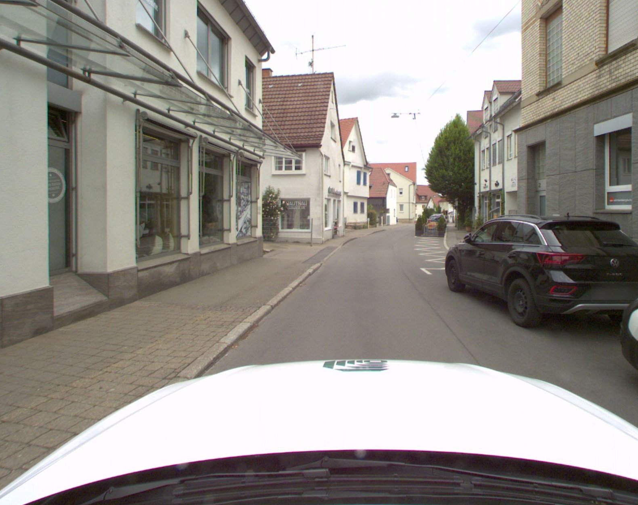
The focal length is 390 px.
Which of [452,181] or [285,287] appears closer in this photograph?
[285,287]

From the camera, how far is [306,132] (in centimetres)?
2030

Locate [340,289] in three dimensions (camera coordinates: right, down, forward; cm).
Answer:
(48, 75, 832)

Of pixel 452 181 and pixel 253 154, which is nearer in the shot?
pixel 253 154

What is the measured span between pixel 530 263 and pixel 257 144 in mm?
9935

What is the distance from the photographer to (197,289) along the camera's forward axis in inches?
314

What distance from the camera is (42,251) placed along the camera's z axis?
507 cm

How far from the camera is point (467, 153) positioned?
109 feet

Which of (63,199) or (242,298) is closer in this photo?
(63,199)

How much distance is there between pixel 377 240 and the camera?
2234 centimetres

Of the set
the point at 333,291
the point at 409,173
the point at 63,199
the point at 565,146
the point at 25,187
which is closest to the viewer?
the point at 25,187

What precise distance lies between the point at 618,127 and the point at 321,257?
32.4 ft

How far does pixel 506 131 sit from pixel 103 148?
23502 mm

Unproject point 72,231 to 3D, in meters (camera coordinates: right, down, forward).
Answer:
(-3.72, -0.34, 6.30)

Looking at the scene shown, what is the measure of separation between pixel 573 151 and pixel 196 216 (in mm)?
9032

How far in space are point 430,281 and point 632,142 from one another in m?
4.91

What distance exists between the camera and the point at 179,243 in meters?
8.78

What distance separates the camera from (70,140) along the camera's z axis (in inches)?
239

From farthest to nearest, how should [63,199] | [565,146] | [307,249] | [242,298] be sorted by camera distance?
1. [307,249]
2. [565,146]
3. [242,298]
4. [63,199]

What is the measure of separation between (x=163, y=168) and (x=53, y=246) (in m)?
3.45

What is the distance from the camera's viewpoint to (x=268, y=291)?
787cm

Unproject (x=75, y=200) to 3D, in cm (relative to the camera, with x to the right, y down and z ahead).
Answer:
(-366, -81, 623)

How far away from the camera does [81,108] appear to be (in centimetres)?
605
